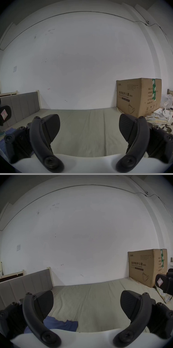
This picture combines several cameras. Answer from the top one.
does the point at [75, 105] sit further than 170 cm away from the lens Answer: no
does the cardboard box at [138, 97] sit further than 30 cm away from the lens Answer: yes
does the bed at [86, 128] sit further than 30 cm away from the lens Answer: yes
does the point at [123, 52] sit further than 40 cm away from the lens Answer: yes
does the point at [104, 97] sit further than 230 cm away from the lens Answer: no
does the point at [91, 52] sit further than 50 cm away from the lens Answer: yes
